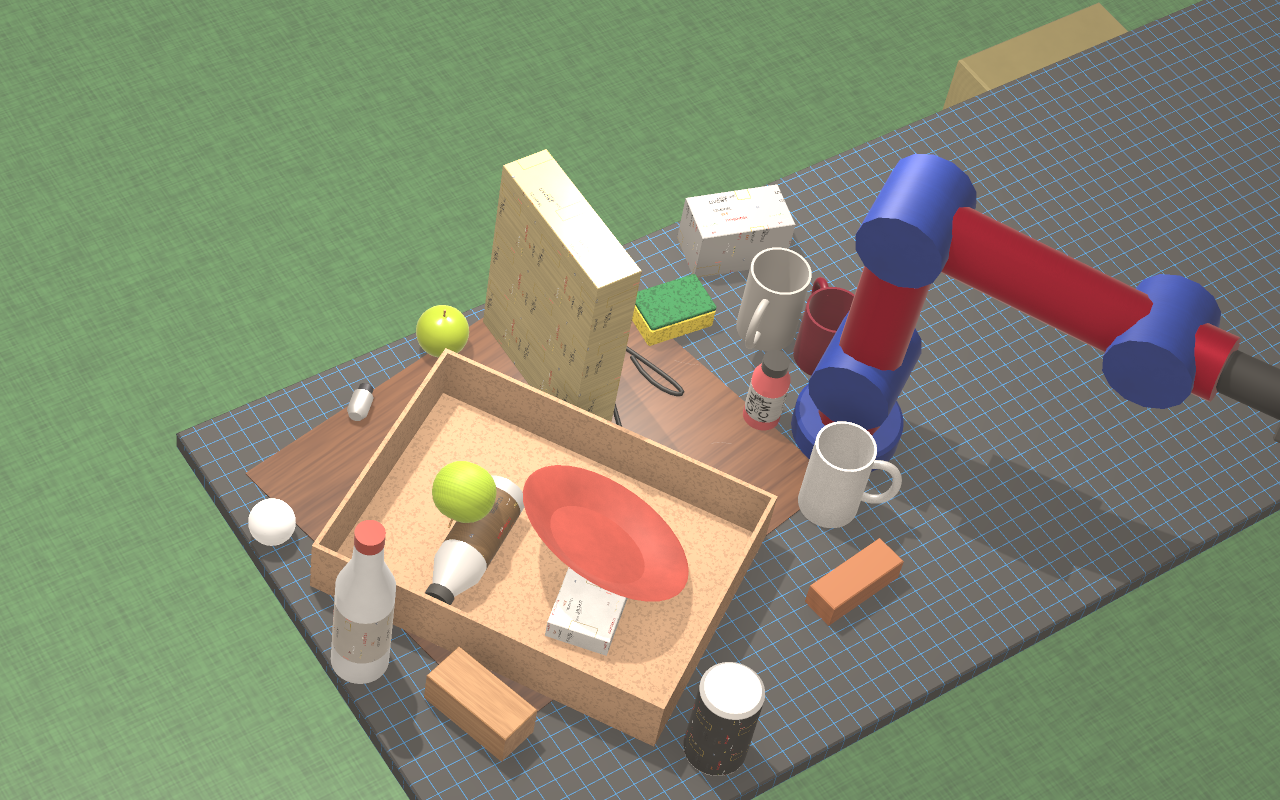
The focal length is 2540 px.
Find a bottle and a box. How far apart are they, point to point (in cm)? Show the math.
Bottle: at (474, 544), depth ≈ 266.0 cm
Box: at (733, 229), depth ≈ 295.6 cm
Offset across the image ≈ 44.9 cm
Depth offset = 295.6 - 266.0 = 29.6 cm
Total distance = √(offset across the image² + depth offset²) = √(44.9² + 29.6²) = 53.8 cm
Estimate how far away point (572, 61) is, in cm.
449.0
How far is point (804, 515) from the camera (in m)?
2.806
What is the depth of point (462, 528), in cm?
267.2
